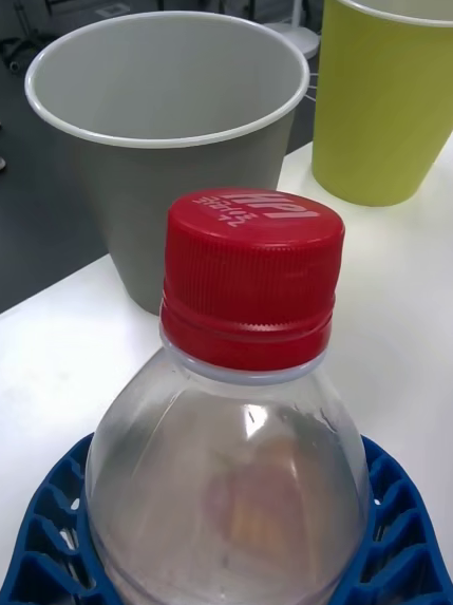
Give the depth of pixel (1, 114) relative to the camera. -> About 232.0 centimeters from the camera.
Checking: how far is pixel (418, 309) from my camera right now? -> About 45.7 centimeters.
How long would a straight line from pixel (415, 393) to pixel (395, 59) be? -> That's roughly 32.2 centimeters.
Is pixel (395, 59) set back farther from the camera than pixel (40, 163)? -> No
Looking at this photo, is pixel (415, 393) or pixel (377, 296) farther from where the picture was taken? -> Pixel (377, 296), I'd say.
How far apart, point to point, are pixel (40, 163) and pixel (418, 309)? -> Close to 206.7 centimeters.
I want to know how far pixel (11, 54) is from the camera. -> Around 253.8 centimeters.
